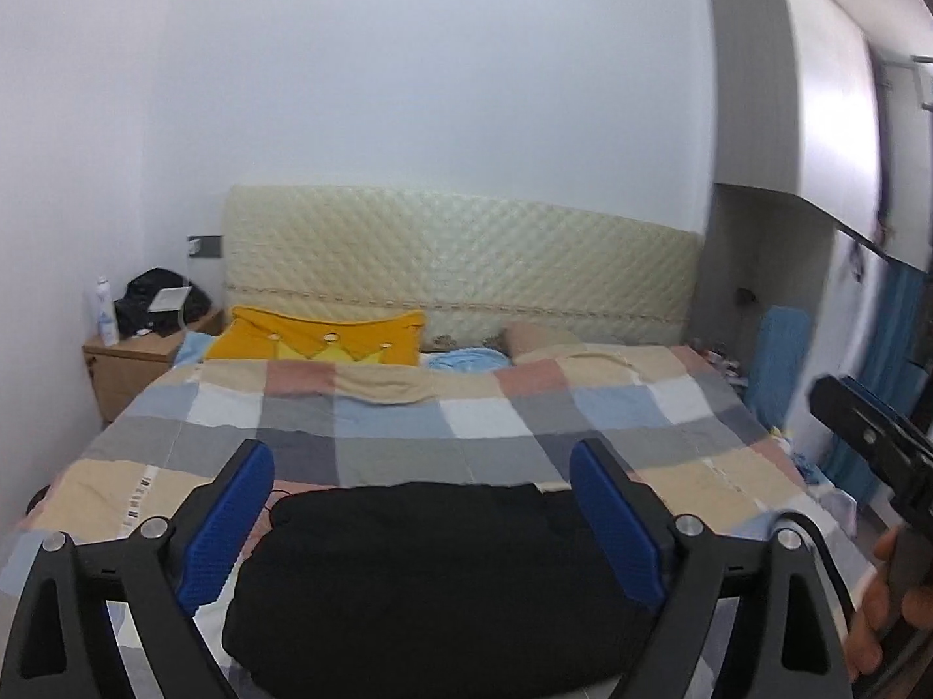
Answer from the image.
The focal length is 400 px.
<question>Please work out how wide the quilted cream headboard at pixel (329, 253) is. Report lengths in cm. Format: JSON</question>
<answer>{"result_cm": 46.9}</answer>
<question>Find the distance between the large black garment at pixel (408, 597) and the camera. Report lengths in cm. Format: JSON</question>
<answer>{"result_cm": 34.8}</answer>
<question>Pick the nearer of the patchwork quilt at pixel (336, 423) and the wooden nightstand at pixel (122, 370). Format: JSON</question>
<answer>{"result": "patchwork quilt"}</answer>
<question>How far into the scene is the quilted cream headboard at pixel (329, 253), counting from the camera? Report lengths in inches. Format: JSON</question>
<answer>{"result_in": 49.6}</answer>
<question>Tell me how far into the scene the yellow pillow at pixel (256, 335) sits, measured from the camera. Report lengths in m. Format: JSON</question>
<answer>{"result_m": 1.119}</answer>
